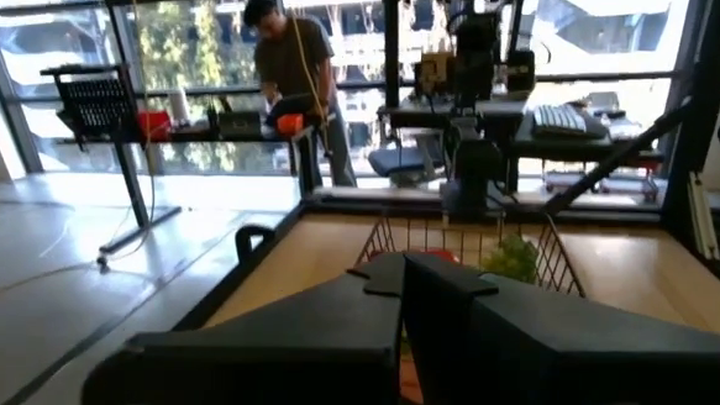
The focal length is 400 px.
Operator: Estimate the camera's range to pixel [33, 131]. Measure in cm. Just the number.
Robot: 402.4
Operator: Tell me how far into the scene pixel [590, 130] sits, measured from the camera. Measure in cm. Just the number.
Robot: 113.5
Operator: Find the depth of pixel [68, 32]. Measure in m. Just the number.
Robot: 3.544
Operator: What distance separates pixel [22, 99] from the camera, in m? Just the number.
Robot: 3.907
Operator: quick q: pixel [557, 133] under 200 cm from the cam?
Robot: Yes.
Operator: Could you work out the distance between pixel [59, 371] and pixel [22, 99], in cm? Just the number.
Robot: 343.3
